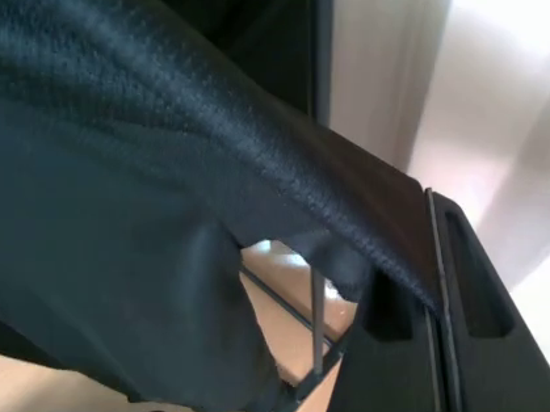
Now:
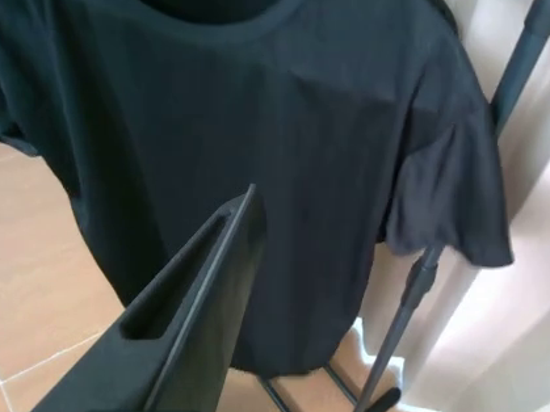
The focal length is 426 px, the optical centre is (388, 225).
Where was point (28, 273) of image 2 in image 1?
out of view
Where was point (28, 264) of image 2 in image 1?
out of view
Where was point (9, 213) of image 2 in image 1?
out of view
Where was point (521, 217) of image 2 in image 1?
[431, 107]
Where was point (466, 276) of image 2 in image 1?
hidden
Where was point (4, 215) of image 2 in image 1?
out of view
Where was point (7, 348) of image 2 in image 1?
out of view
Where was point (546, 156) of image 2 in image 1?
[439, 27]
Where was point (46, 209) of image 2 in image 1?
out of view
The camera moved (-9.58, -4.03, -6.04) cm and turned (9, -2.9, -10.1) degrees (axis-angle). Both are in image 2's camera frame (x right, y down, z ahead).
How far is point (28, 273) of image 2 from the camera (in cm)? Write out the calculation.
Same point in image 1: out of view, so can't triangulate
Depth ≈ 114.5 cm
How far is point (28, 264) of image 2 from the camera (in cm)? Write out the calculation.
Same point in image 1: out of view, so can't triangulate
Depth ≈ 116.0 cm
